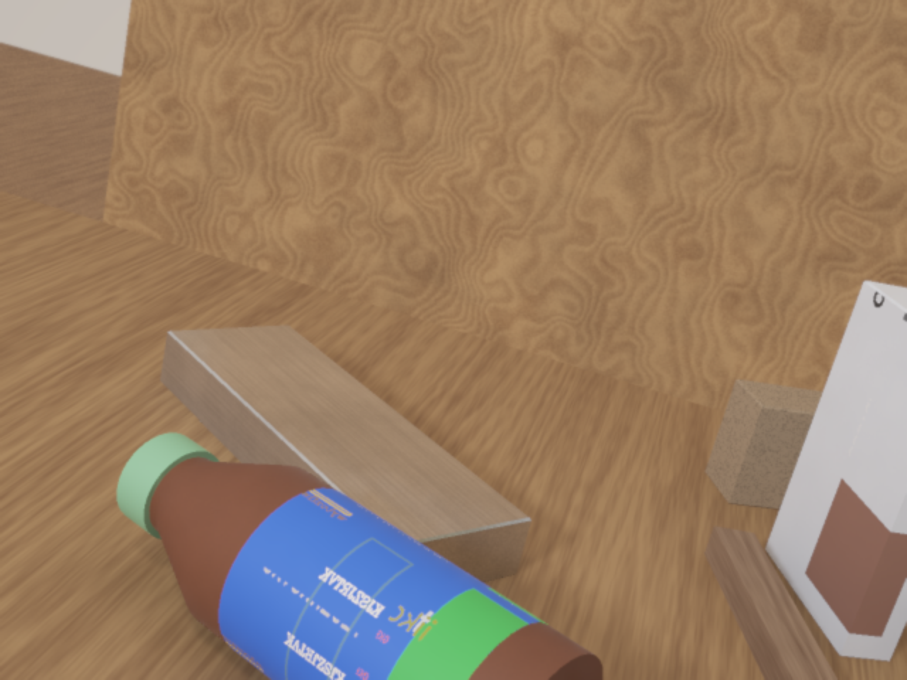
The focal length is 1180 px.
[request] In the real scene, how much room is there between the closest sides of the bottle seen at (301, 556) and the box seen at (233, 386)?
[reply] around 0.016 meters
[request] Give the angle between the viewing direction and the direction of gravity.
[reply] around 70 deg
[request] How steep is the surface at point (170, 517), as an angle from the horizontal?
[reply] around 76 deg
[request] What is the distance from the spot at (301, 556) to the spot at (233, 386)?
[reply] around 0.151 meters
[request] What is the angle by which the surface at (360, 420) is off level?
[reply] around 0 deg
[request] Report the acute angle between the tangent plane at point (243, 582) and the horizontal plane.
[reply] around 72 deg
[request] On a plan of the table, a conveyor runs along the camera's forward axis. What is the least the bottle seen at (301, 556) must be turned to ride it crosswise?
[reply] around 39 deg
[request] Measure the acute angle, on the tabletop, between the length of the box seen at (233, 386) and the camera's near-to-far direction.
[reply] around 42 deg
